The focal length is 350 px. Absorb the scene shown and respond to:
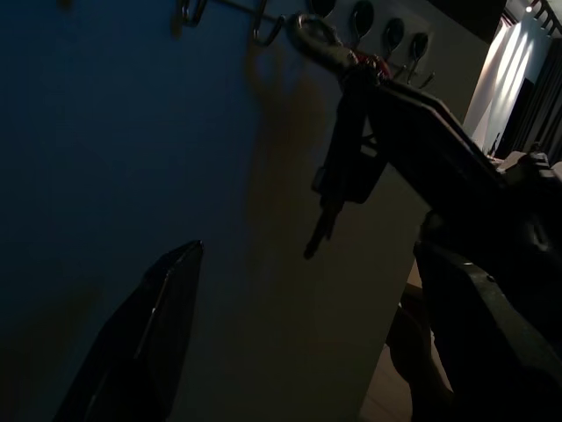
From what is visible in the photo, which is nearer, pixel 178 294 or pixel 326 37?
pixel 178 294

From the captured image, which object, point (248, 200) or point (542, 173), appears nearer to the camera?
point (542, 173)

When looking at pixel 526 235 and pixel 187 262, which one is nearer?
pixel 187 262

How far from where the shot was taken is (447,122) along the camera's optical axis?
0.150 m

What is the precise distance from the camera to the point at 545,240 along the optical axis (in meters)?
0.140

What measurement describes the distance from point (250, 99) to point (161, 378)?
15.9 centimetres

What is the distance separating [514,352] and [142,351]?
70mm

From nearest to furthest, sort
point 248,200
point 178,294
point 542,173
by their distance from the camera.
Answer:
point 178,294 → point 542,173 → point 248,200

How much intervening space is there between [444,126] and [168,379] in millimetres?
139

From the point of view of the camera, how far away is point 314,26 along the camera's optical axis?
17.1cm

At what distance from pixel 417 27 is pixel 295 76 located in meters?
0.116

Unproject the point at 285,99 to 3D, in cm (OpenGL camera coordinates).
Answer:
(0.2, 6.7, -21.2)

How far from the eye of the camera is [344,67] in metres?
0.161

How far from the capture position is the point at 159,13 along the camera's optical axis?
152 mm

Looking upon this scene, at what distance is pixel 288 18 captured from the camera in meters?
0.176

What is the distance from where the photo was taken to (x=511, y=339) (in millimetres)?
66

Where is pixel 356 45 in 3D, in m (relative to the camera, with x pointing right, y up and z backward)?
(0.045, 0.101, -0.213)

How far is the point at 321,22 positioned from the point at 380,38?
7.8 centimetres

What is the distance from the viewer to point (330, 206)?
181 mm

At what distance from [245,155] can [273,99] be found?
0.120ft

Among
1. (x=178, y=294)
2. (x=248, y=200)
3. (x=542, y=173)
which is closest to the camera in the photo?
(x=178, y=294)

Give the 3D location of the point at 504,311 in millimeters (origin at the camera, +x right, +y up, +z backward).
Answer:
(46, -21, -72)

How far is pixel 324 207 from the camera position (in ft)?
0.609
